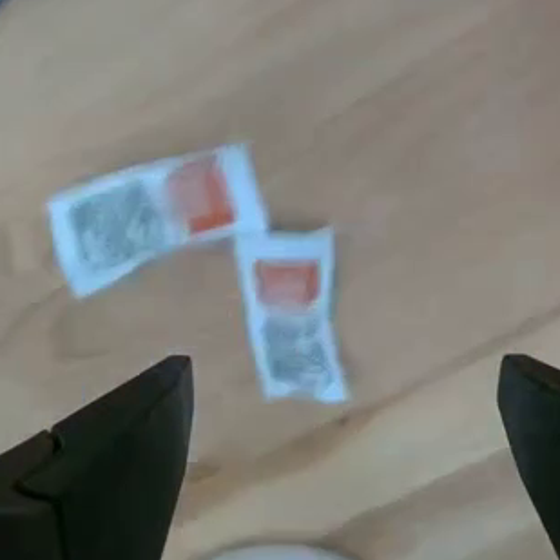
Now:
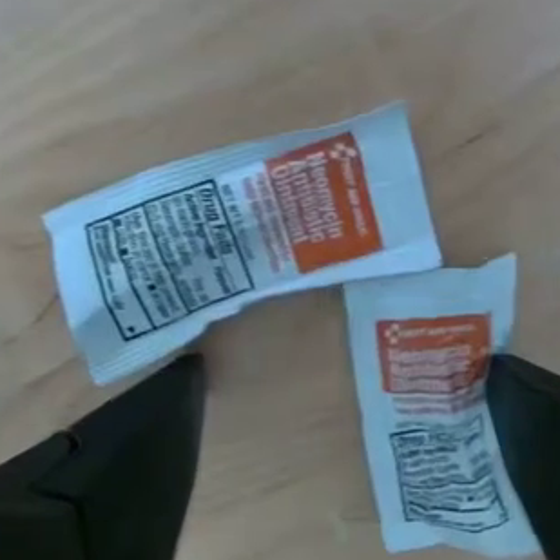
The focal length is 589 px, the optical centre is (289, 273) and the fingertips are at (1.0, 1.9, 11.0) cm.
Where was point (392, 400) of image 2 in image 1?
[264, 307]
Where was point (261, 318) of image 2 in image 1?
[172, 258]
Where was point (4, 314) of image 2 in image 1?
[22, 259]
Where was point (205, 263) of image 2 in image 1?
[138, 229]
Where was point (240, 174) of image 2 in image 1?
[154, 180]
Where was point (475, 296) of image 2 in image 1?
[309, 248]
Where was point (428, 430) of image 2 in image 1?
[285, 325]
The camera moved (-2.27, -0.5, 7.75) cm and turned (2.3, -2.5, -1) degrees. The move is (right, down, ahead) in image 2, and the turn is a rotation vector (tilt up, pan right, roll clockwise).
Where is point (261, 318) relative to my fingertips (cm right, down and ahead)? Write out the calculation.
In image 1: (172, 258)
Lens distortion: small
With the camera's turn undone = (172, 258) rotated by (-2.3, 2.5, 1) degrees = (199, 280)
Parallax in x = 199 - 261 = -62 px
Pixels from centre = 199 - 289 = -90 px
Depth = (focal length * move right - pixels from centre * move ahead) / parallax = (589 * (-2.27) - (-90) * 7.75) / (-62) = (-1337.03 - (-697.5)) / (-62) = -639.53 / (-62) = 10.3 cm
Right of the camera = (x - centre x) * depth / focal length = (261 - 289) * 10.3 / 589 = -0.5 cm
Down from the camera = (y - centre y) * depth / focal length = (318 - 273) * 10.3 / 589 = 0.8 cm
Offset = (right, down, depth) - fingertips = (-0.5, 0.8, 10.3) - (1.0, 1.9, 11.0) = (-1.5, -1.1, -0.7) cm
Between the fingers? maybe
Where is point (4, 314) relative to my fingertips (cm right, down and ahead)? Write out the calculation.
In image 1: (22, 259)
Lens distortion: small
With the camera's turn undone = (22, 259) rotated by (-2.3, 2.5, 1) degrees = (53, 278)
Parallax in x = 53 - 4 = 49 px
Pixels from centre = 53 - 289 = -236 px
Depth = (focal length * move right - pixels from centre * move ahead) / parallax = (589 * (-2.27) - (-236) * 7.75) / 49 = (-1337.03 - (-1829)) / 49 = 491.97 / 49 = 10.0 cm
Right of the camera = (x - centre x) * depth / focal length = (4 - 289) * 10.0 / 589 = -4.8 cm
Down from the camera = (y - centre y) * depth / focal length = (314 - 273) * 10.0 / 589 = 0.7 cm
Offset = (right, down, depth) - fingertips = (-4.8, 0.7, 10.0) - (1.0, 1.9, 11.0) = (-5.8, -1.2, -1.0) cm
Between the fingers? no
